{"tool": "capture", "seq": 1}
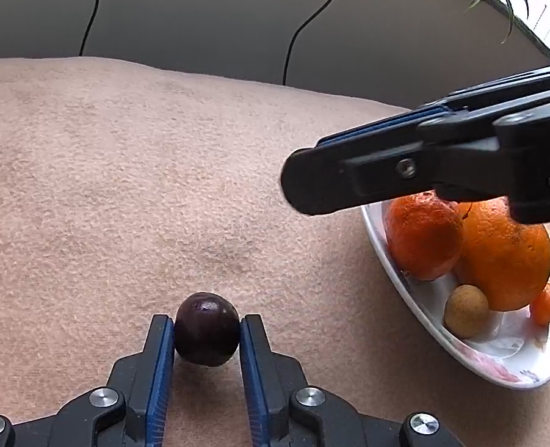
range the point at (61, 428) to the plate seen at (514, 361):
0.202 metres
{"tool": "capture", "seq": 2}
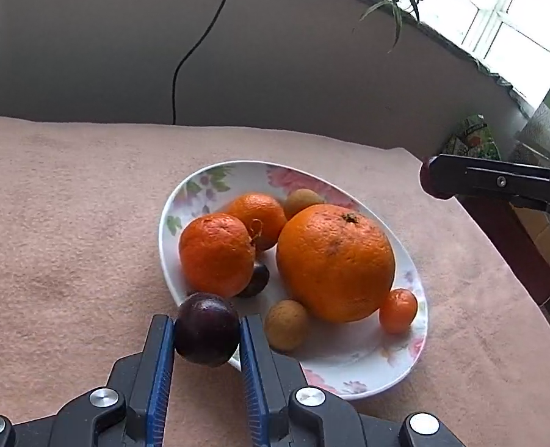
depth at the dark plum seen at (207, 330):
0.110 metres
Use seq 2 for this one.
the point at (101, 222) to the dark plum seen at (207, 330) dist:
0.140 metres
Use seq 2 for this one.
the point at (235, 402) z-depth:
0.166 metres
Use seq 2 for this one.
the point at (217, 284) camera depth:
0.168 metres
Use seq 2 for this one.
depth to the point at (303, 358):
0.191 metres
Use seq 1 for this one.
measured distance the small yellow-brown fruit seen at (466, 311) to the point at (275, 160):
0.136 metres
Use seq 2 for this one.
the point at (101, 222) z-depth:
0.214 metres
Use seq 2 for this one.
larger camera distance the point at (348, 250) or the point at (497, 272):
The point at (497, 272)
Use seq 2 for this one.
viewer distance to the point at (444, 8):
1.555 metres
